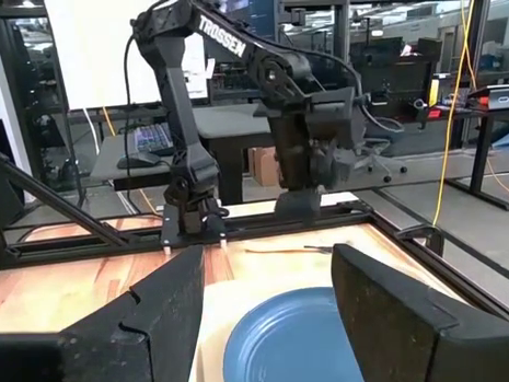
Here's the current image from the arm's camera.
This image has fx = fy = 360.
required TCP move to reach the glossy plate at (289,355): 4.9 centimetres right, then 26.4 centimetres down, then 22.6 centimetres forward
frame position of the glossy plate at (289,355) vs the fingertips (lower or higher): lower
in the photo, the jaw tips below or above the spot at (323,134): below
